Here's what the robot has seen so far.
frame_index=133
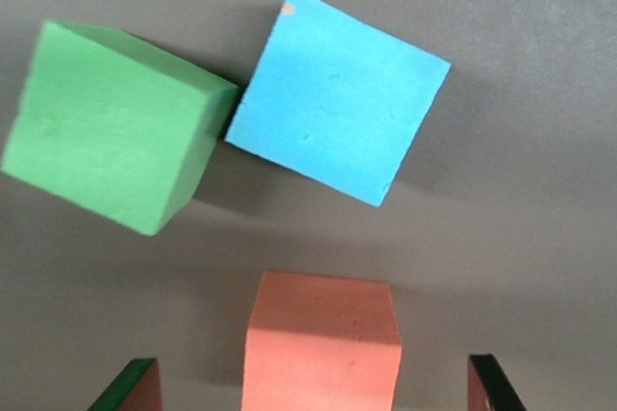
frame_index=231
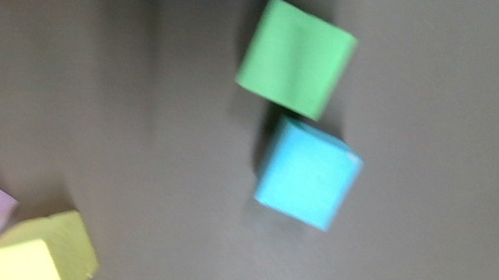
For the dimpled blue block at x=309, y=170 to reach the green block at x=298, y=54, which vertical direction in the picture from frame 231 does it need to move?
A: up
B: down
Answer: A
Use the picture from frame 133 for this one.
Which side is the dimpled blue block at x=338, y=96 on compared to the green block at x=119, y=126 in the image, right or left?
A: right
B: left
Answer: A
